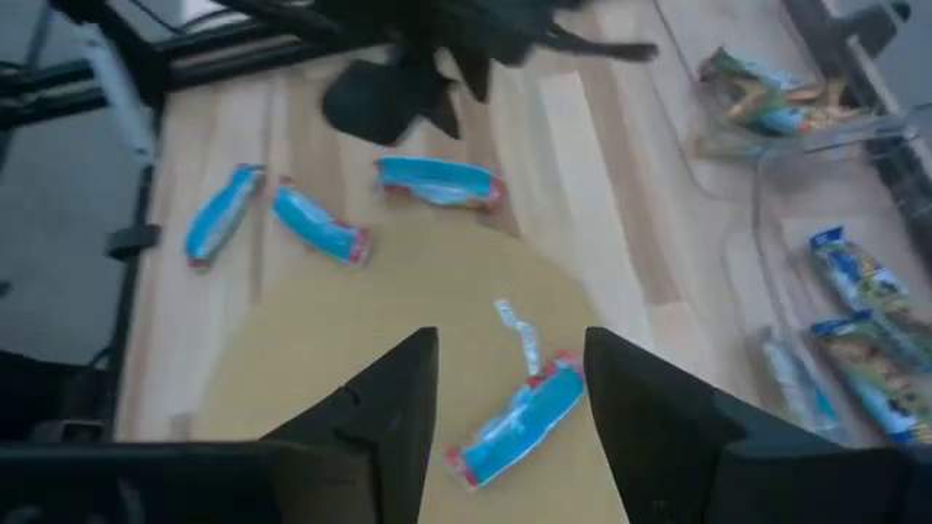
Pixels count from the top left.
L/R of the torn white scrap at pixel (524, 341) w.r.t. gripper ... right
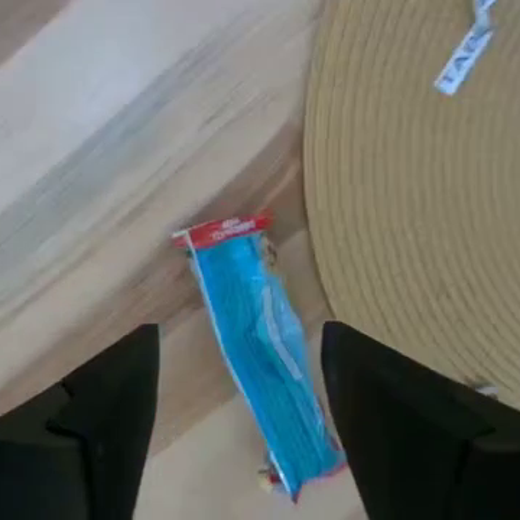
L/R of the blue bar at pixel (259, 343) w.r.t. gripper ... right
